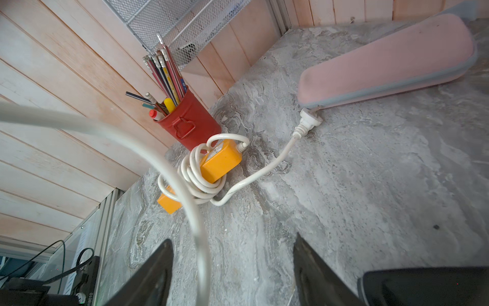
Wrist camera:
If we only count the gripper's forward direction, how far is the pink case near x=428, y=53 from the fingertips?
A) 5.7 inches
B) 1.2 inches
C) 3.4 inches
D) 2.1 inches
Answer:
A) 5.7 inches
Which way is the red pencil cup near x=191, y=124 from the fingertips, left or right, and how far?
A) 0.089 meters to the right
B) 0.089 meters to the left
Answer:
B) 0.089 meters to the left
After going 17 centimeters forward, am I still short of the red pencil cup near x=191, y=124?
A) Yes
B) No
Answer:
A) Yes
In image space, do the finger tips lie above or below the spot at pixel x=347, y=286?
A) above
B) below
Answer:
A) above
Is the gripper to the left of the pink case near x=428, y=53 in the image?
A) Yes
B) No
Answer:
A) Yes
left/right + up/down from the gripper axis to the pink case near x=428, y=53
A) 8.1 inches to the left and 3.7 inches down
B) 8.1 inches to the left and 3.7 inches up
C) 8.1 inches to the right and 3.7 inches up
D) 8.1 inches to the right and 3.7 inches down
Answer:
C) 8.1 inches to the right and 3.7 inches up
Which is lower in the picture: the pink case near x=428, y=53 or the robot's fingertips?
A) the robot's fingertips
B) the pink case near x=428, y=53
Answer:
A) the robot's fingertips
